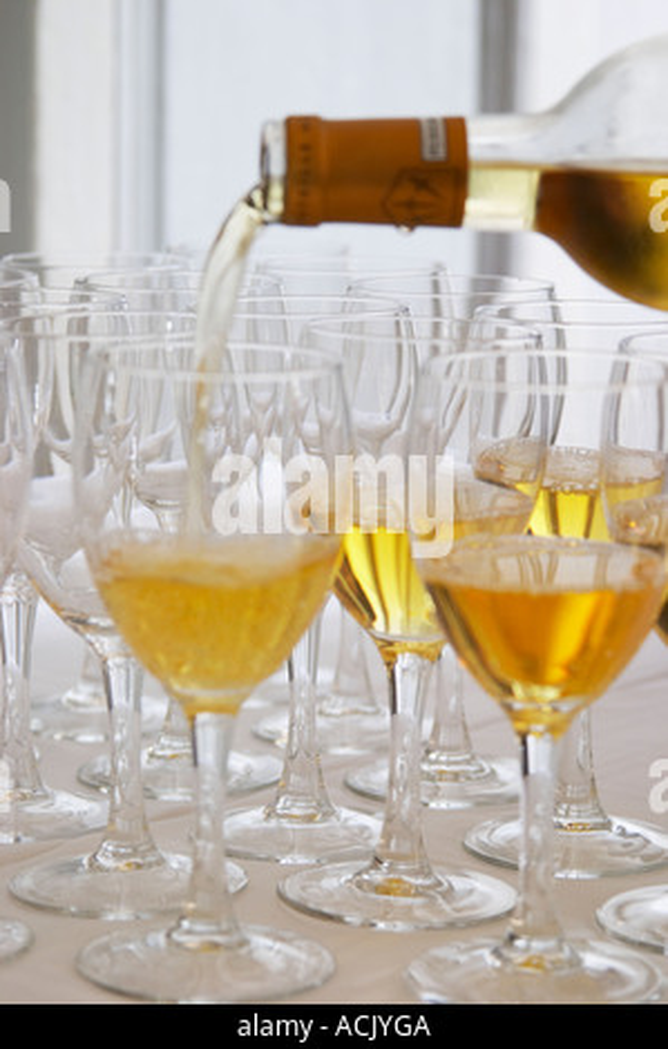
<question>Compute the real length of the glass stem near (x=537, y=864). Use centimetres. Number only.</question>
<answer>6.0</answer>
<question>The glass stem near (x=537, y=864) width? Use centimetres. Number only.</question>
<answer>0.8</answer>
<question>Could you tell me how long the glass foot near (x=206, y=967) is in the real world? Use centimetres. Number only.</question>
<answer>6.5</answer>
<question>Judging by the image, how wide do you think the amber colored liquid near (x=215, y=608) is? Use centimetres. Number only.</question>
<answer>5.3</answer>
<question>So how far away from us is the amber colored liquid near (x=215, y=608) in this picture? Use centimetres. Number only.</question>
<answer>79.5</answer>
<question>How wide must the gripper open to fit around the bottle neck near (x=365, y=172)? Use centimetres. Number only.</question>
<answer>2.7</answer>
<question>How far does the camera sit from the bottle neck near (x=365, y=172)? Use centimetres. Number only.</question>
<answer>83.9</answer>
